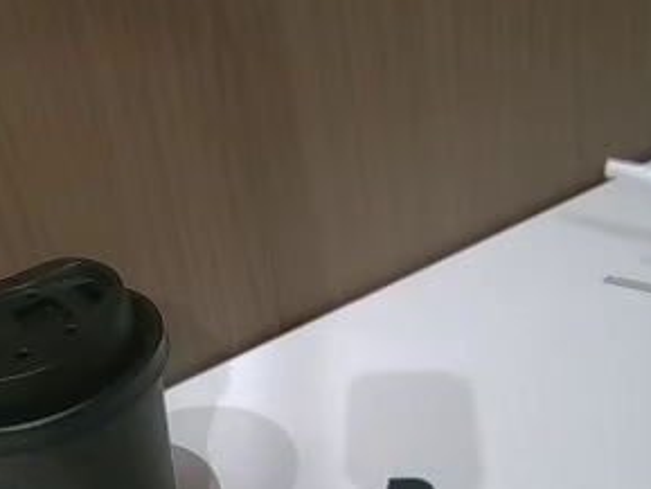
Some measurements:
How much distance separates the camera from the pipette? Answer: not in the image
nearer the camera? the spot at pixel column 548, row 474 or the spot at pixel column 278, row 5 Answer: the spot at pixel column 548, row 474
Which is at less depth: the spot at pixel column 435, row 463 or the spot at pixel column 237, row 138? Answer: the spot at pixel column 435, row 463
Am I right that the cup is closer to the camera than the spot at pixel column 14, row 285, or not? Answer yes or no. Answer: yes
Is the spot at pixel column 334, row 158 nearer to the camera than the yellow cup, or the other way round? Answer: no yellow cup in this image
